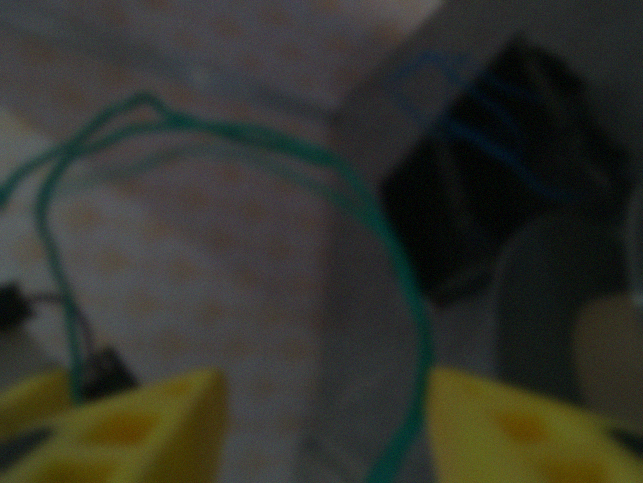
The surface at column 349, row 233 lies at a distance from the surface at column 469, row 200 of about 0.380 metres.
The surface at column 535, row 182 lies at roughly 0.398 metres from the camera.
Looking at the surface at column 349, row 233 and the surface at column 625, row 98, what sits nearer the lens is the surface at column 625, row 98.
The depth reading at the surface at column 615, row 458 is 0.056 metres.
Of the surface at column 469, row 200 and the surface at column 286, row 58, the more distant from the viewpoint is the surface at column 286, row 58.
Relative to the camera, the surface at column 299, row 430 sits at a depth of 0.816 metres.
